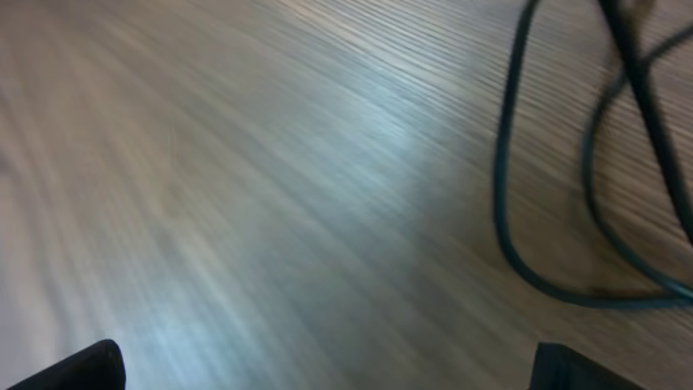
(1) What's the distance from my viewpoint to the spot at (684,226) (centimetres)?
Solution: Its depth is about 15.5 centimetres.
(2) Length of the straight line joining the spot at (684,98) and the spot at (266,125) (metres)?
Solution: It comes to 0.194 metres.
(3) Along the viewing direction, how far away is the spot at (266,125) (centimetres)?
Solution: Somewhere near 24.9 centimetres.
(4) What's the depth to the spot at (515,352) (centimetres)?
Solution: The camera is 16.1 centimetres from the spot at (515,352).
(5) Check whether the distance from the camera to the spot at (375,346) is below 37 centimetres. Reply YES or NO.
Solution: YES.
